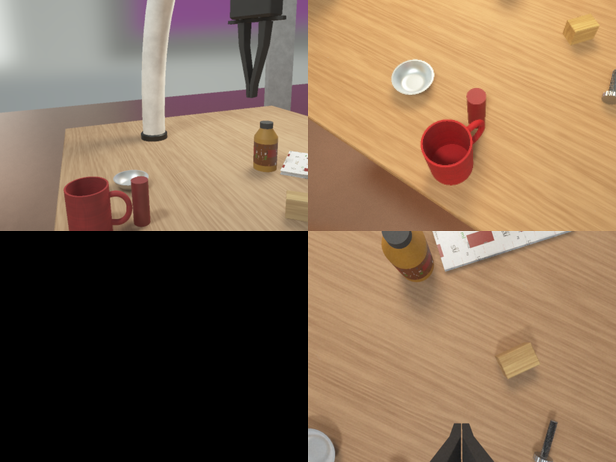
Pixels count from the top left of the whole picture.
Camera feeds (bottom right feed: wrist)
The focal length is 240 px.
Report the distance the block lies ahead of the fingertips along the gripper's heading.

172 mm

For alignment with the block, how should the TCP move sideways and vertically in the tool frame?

right by 80 mm; up by 41 mm

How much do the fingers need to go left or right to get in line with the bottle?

left by 61 mm

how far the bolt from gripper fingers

249 mm

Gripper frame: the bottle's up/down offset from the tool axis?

up by 169 mm

